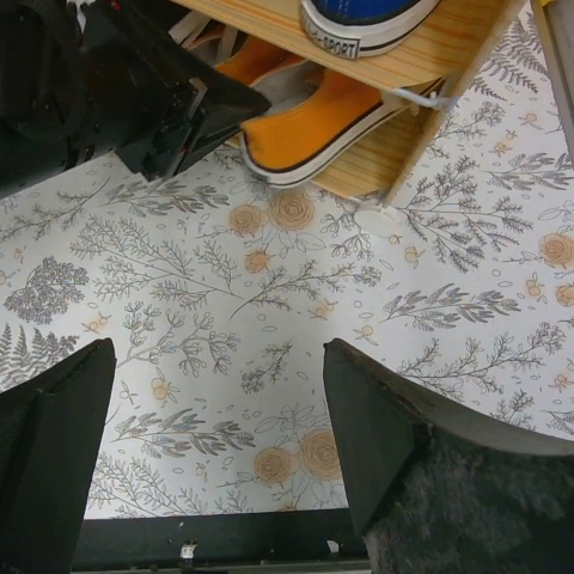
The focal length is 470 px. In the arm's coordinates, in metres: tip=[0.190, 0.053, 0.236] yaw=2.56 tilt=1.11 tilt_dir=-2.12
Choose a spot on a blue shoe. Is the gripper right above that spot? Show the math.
Blue shoe: at (352, 29)
Going straight down, the gripper lands at: (240, 384)
Offset right in the image ≈ 0.063 m
Offset up in the image ≈ 0.165 m
Image right, in the arm's axes = (cos(yaw), sin(yaw)) = (cos(2.56), sin(2.56)) = (-0.836, 0.549)
Image up, in the arm's axes = (-sin(yaw), cos(yaw)) = (-0.549, -0.836)
Move = offset right × image right + offset up × image up = 0.063 × (-0.836, 0.549) + 0.165 × (-0.549, -0.836) = (-0.143, -0.103) m
New position = tip + move = (0.190, 0.053) + (-0.143, -0.103) = (0.047, -0.050) m
Length of the move = √((-0.143)² + (-0.103)²) = 0.176 m
Lined up (within 0.02 m)? 0.176 ≥ 0.02, so no
